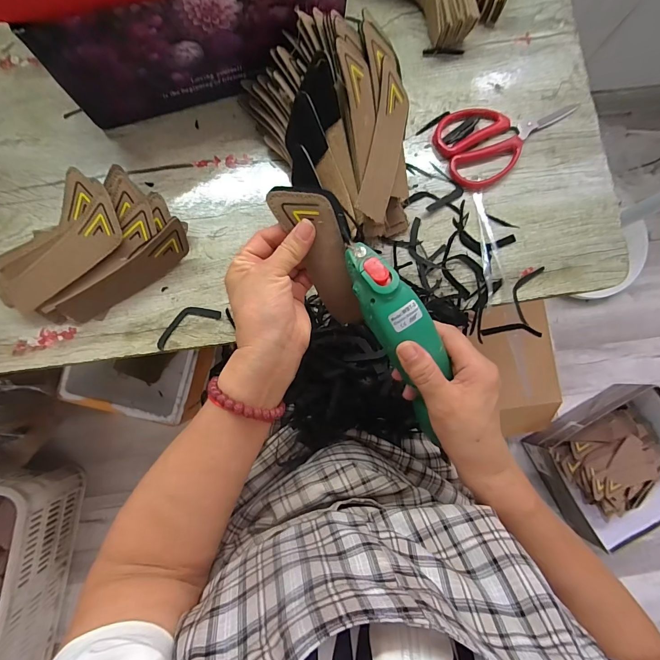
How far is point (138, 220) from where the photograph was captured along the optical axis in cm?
35.8

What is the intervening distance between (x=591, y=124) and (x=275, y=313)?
49.8 cm

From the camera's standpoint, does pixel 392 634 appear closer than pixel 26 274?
Yes

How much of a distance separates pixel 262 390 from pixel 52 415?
75.2 cm

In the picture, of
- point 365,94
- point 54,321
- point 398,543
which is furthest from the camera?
point 54,321

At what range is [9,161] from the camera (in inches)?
16.10

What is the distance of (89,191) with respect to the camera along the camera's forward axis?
0.35 meters

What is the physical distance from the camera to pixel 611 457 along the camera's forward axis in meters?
0.86

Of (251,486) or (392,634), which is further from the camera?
(251,486)

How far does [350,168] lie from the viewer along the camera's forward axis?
361mm

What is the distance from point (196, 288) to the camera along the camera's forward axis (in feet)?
1.30

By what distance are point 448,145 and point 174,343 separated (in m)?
0.41

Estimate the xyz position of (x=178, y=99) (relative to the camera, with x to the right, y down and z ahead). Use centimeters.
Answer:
(-18.1, -27.4, 41.8)

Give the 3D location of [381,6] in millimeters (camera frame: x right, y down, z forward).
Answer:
(68, -423, 466)

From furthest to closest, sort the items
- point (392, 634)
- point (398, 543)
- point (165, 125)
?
point (165, 125)
point (398, 543)
point (392, 634)

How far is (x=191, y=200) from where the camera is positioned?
409 millimetres

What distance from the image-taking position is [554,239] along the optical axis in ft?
1.43

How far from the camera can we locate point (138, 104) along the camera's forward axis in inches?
15.65

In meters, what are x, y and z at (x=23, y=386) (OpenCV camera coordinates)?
(-0.621, 0.116, 0.689)

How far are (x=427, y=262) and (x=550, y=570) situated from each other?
308 mm

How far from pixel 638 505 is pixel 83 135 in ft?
4.44

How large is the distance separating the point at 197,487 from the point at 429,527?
0.17m

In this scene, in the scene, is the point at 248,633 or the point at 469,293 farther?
the point at 469,293
